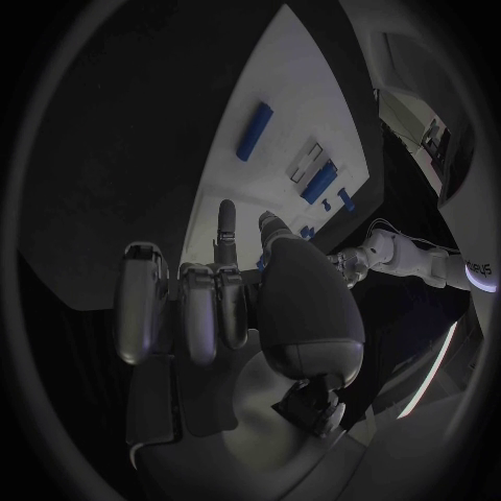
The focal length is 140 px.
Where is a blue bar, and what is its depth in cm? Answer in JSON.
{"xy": [261, 117], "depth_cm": 10.9}
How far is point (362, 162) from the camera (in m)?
0.227
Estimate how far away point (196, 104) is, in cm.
9.5
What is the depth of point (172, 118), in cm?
9.5
